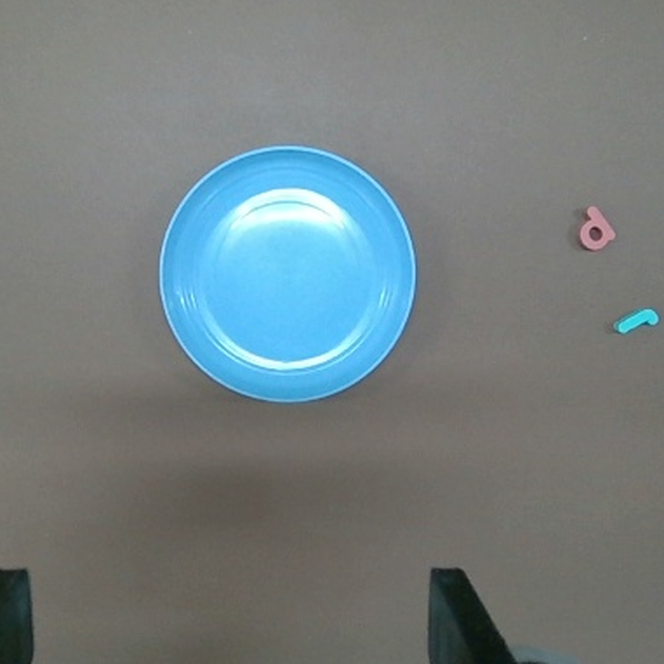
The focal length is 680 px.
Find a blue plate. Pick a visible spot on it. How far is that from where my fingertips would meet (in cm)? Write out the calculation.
Where the fingertips would meet: at (232, 583), depth ~ 16.4 cm
Blue plate: at (287, 251), depth ~ 53.8 cm
Ahead = object depth - fingertip depth = 53.8 - 16.4 = 37.4 cm
Right of the fingertips ~ 2.1 cm
Down from the fingertips ~ -12.4 cm
Total distance = sqrt(ahead**2 + right**2 + down**2) = sqrt(37.4**2 + 2.1**2 + (-12.4)**2) = 39.5 cm
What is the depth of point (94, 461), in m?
0.563
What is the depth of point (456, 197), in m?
0.538
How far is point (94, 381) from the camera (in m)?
0.555
